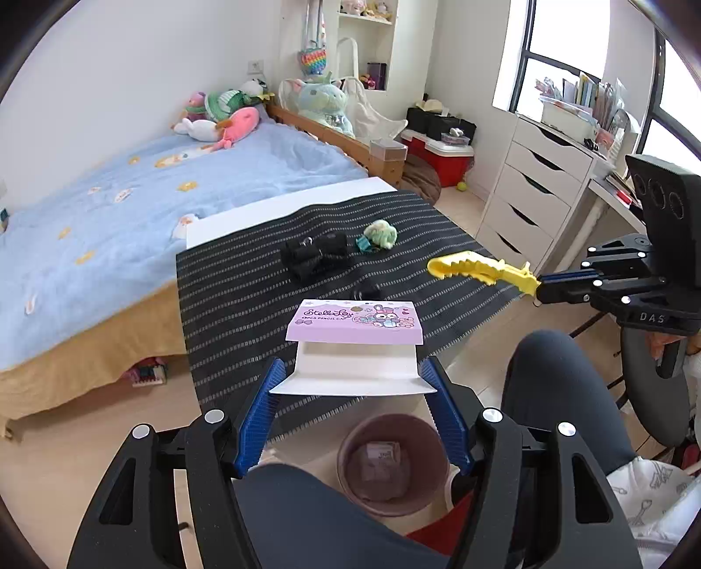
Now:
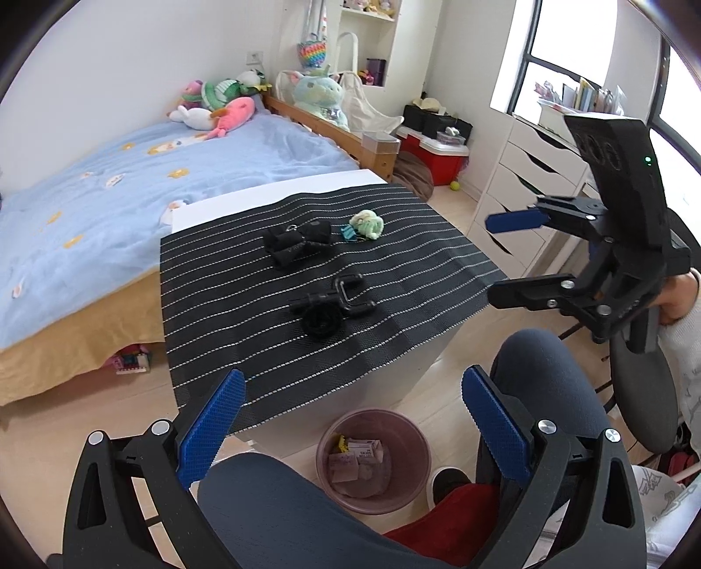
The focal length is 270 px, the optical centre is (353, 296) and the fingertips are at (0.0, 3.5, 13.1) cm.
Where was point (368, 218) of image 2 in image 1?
[381, 228]
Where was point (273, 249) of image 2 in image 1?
[291, 263]
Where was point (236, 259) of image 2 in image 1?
[254, 273]
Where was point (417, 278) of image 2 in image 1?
[433, 286]
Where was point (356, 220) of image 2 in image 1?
[370, 231]
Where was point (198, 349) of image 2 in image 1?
[222, 363]
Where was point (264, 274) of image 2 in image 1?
[284, 287]
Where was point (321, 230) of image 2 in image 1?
[338, 243]
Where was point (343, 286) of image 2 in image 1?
[362, 297]
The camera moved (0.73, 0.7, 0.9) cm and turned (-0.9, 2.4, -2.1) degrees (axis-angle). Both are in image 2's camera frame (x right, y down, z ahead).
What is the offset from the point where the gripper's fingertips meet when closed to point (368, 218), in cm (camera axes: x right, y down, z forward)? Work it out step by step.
In image 1: (381, 228)
Lens distortion: small
With the camera's turn undone = (381, 228) rotated by (0.9, -2.4, 2.1) degrees = (372, 225)
Parallax in y = 225 − 218 = 7 px, too small to triangulate
Depth by eye ≈ 34.0 cm
Right of the camera ≈ 1.9 cm
Down from the camera ≈ -10.2 cm
From the fingertips = (right, down, depth) − fingertips = (1.9, -10.2, 34.0) − (0.0, 3.5, 13.1) = (1.9, -13.7, 20.9) cm
Between the fingers? no
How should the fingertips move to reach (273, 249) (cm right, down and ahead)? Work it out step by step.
In image 1: (291, 263)
Lens distortion: small
With the camera's turn undone = (291, 263) rotated by (0.9, -2.4, 2.1) degrees = (280, 256)
Parallax in x = 280 − 273 = 7 px, too small to triangulate
Depth by eye ≈ 28.2 cm
Right of the camera ≈ -8.8 cm
Down from the camera ≈ -5.1 cm
From the fingertips = (right, down, depth) − fingertips = (-8.8, -5.1, 28.2) − (0.0, 3.5, 13.1) = (-8.8, -8.6, 15.1) cm
Between the fingers? no
